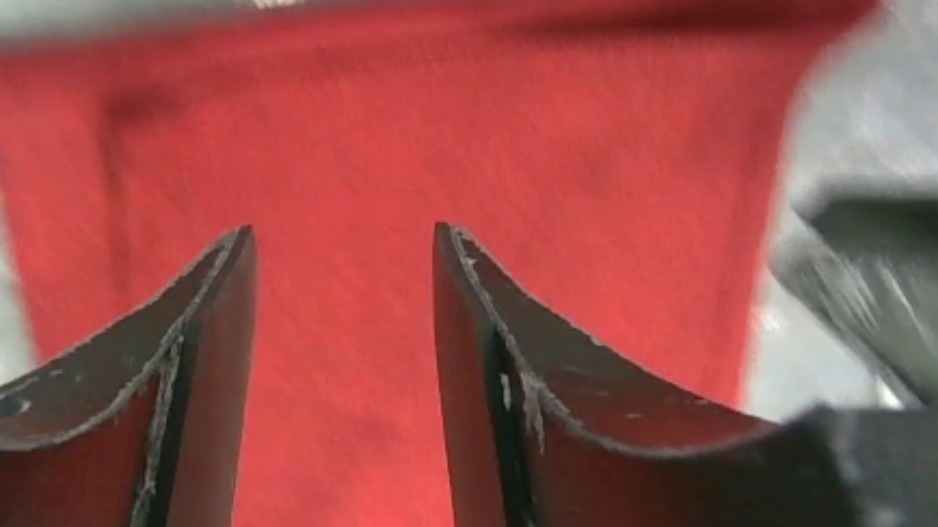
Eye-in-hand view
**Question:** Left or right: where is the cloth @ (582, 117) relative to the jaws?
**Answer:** right

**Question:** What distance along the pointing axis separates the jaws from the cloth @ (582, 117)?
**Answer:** 0.088 meters

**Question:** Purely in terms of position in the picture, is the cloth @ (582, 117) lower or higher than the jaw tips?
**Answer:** higher

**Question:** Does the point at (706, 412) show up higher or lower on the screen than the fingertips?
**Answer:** lower

